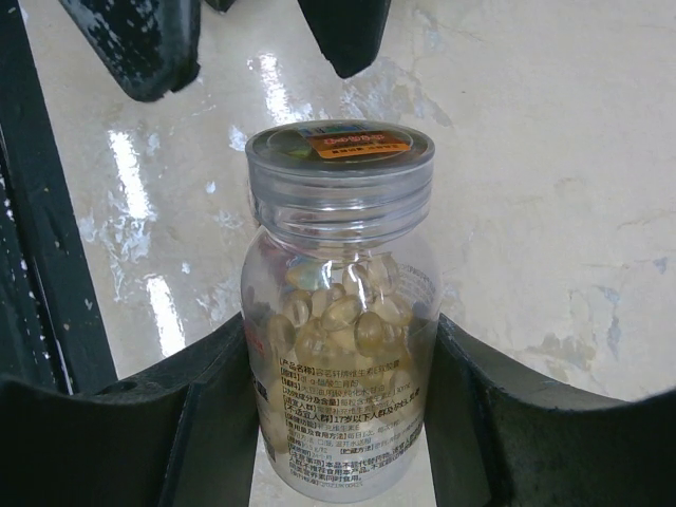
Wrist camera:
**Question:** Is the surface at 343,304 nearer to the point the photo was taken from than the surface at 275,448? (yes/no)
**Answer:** yes

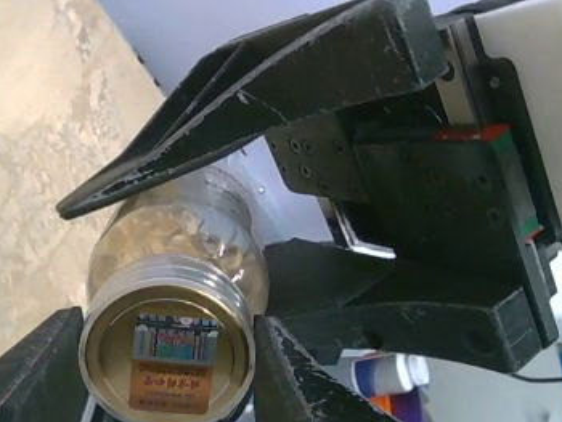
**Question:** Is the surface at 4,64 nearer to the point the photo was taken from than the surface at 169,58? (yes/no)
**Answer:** yes

